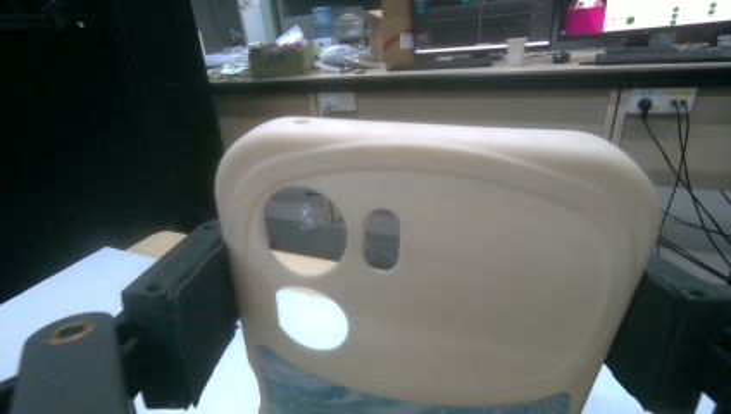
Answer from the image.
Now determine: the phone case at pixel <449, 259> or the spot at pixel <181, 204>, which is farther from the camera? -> spot at pixel <181, 204>
